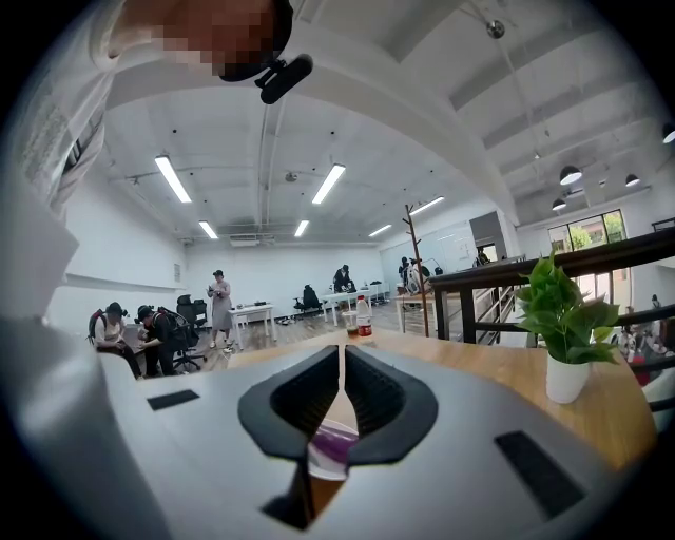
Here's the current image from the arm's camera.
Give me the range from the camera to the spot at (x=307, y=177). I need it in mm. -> 3408mm
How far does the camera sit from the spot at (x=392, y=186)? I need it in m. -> 4.176m
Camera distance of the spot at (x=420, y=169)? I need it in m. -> 3.500m
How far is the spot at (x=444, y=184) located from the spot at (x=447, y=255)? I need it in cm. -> 224.2cm
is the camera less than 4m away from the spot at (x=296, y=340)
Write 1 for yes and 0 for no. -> 1
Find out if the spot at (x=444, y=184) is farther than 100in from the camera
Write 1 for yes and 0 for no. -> 1
